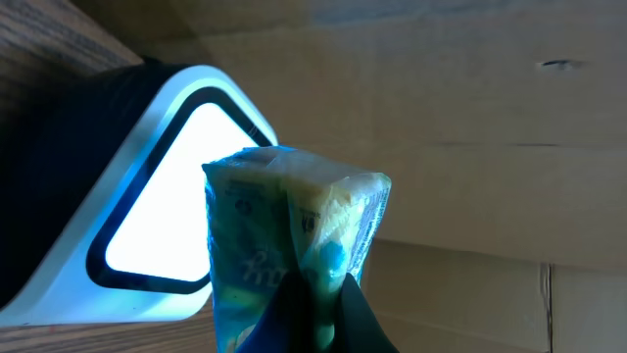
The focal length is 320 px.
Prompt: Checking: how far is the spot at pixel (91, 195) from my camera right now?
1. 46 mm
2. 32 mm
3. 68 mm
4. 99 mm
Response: 4.

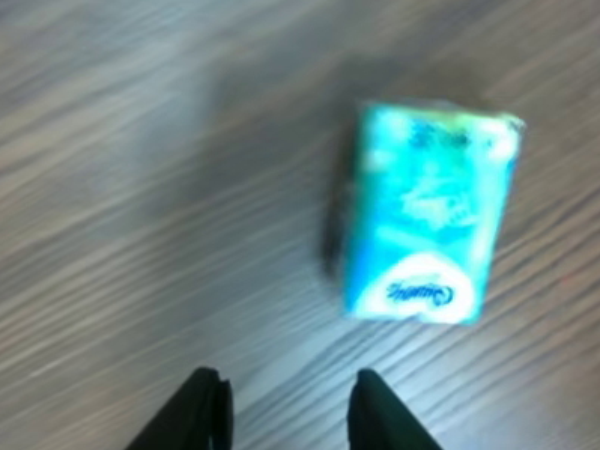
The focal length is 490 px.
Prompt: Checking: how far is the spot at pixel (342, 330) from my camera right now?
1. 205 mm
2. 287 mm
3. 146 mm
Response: 1.

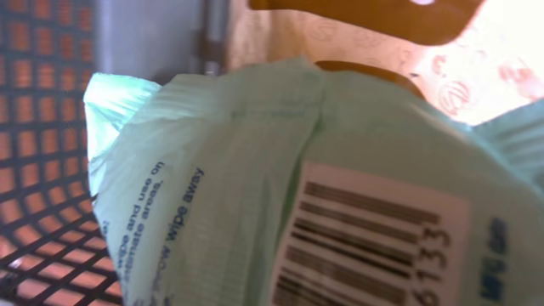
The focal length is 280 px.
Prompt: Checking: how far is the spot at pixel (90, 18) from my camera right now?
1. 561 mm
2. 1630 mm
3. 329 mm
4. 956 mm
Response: 3.

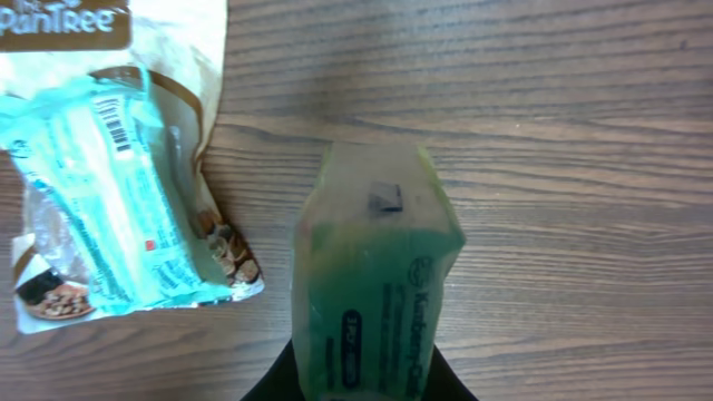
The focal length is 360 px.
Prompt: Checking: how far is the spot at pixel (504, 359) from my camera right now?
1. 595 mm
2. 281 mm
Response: 2.

